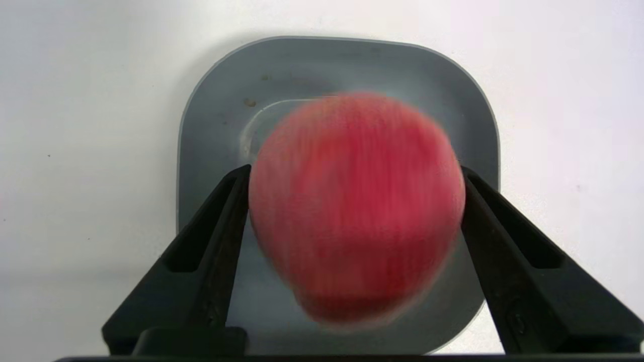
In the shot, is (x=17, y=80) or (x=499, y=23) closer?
(x=17, y=80)

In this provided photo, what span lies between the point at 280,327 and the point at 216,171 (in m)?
0.077

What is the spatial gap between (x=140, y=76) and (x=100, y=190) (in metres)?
0.056

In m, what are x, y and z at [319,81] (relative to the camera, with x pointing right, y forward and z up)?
(-0.001, 0.147, 0.046)

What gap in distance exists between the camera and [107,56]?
14.9 centimetres

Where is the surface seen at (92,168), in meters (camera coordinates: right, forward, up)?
(-0.106, 0.149, 0.007)

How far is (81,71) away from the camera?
148 mm

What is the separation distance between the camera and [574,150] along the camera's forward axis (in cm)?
17.2

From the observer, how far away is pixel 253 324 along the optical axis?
14.8 centimetres

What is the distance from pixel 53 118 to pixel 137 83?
4.1cm

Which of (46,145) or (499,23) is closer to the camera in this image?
(46,145)

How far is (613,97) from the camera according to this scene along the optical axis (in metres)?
0.174

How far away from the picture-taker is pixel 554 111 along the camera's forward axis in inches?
6.73

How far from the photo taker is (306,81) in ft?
0.478

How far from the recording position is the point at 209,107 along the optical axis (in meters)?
0.136

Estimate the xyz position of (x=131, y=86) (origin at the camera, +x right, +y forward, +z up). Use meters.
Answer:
(-0.089, 0.150, 0.045)

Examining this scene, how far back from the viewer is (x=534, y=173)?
0.170m

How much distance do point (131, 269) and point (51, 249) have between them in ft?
0.121

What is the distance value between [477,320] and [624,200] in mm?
105

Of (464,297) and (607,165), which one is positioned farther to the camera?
(607,165)

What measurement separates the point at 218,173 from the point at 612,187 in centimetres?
20.7
